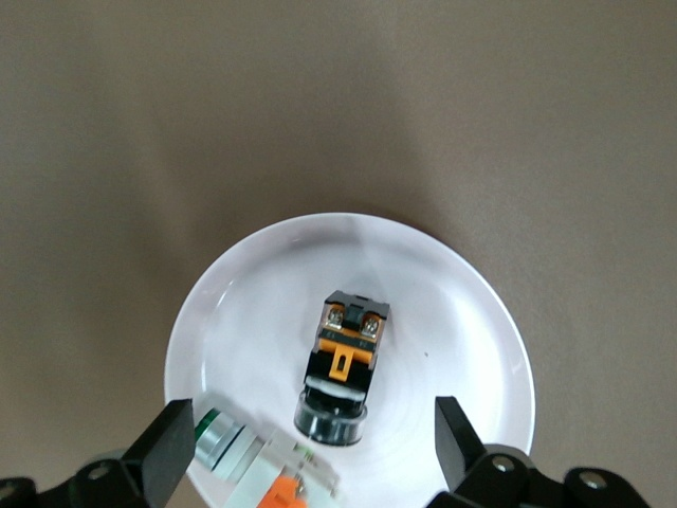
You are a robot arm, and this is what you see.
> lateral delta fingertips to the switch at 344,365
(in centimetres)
right 1.2cm
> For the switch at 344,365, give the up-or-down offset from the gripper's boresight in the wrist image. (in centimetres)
up 1.0cm
